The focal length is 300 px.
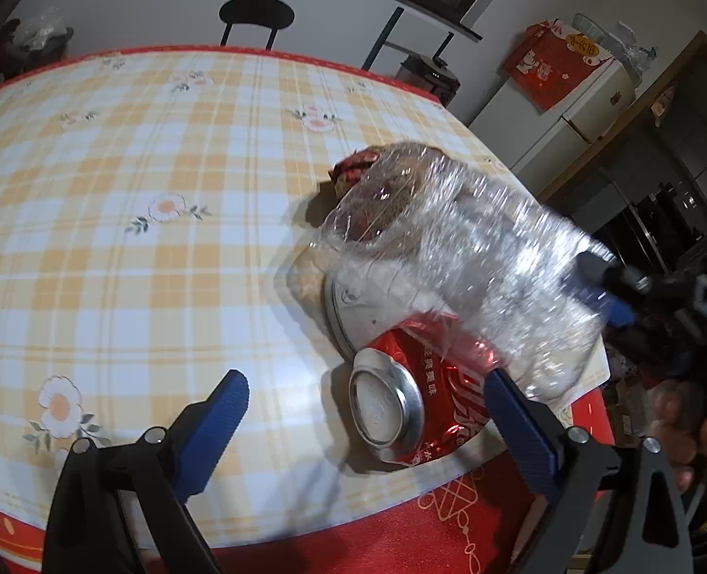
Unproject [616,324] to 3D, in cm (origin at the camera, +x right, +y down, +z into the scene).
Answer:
(17.0, 2.4, 13.9)

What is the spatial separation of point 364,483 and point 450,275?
13.7 centimetres

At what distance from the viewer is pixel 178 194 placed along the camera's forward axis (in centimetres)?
20.7

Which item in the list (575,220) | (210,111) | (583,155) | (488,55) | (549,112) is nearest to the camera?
(210,111)

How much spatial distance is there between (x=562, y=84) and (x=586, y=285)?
166.6cm

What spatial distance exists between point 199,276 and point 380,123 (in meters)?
0.333

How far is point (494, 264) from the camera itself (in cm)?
14.3

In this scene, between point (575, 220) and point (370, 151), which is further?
point (575, 220)

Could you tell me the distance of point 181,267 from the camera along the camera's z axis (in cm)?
18.3

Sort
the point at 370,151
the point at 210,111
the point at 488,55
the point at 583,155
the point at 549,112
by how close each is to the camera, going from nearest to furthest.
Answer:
the point at 370,151 < the point at 210,111 < the point at 549,112 < the point at 488,55 < the point at 583,155

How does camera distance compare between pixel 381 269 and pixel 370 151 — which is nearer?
pixel 381 269

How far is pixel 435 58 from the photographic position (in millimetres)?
1021

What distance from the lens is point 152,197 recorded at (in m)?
0.196

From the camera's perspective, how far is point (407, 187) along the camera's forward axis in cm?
16.3

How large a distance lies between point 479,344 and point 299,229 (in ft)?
0.537

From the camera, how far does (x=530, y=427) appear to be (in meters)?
0.072

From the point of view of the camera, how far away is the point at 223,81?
30.9cm

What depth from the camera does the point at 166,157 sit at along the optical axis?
0.218 m

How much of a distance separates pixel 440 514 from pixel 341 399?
116 mm

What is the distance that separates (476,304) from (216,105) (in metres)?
0.341

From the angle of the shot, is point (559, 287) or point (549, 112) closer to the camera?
point (559, 287)

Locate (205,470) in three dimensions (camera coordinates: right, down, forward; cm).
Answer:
(-4.6, 5.5, 7.1)

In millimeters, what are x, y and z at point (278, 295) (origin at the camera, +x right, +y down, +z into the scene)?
(-52, 6, 203)
